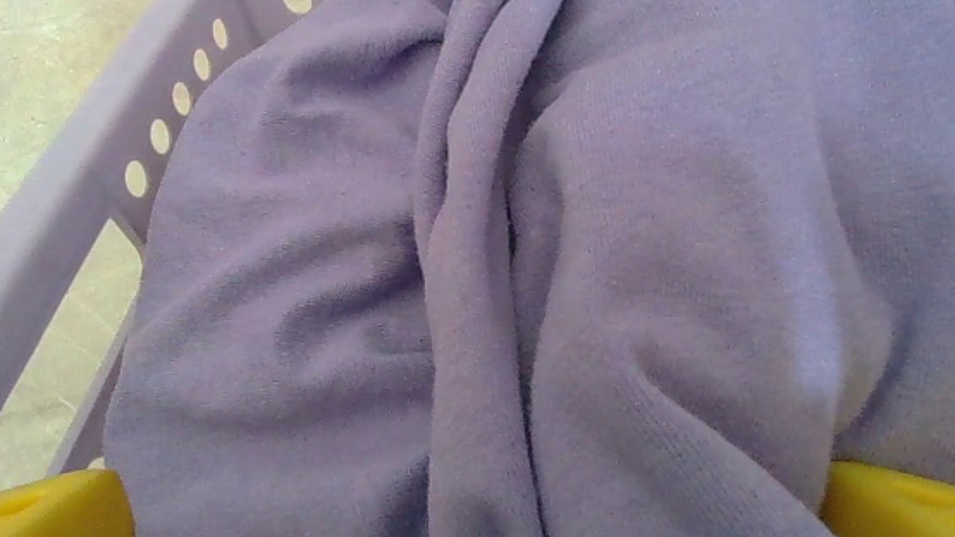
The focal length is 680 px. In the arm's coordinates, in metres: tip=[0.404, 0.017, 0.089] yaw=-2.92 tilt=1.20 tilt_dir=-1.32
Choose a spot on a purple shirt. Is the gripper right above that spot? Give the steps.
Purple shirt: pixel (599, 264)
Spot straight below the gripper: (463, 503)
Gap right in the picture ≈ 0.019 m
Gap up in the picture ≈ 0.016 m
Picture right, in the arm's axes = (cos(yaw), sin(yaw)) = (cos(-2.92), sin(-2.92)) = (-0.976, -0.220)
Picture up, in the arm's axes = (-sin(yaw), cos(yaw)) = (0.220, -0.976)
Move = gap right × picture right + gap up × picture up = 0.019 × (-0.976, -0.220) + 0.016 × (0.220, -0.976) = (-0.015, -0.020) m
Target = tip + move = (0.404, 0.017) + (-0.015, -0.020) = (0.389, -0.003) m
Length of the move = √((-0.015)² + (-0.020)²) = 0.025 m
Lined up (within 0.02 m)? 0.025 ≥ 0.02, so no
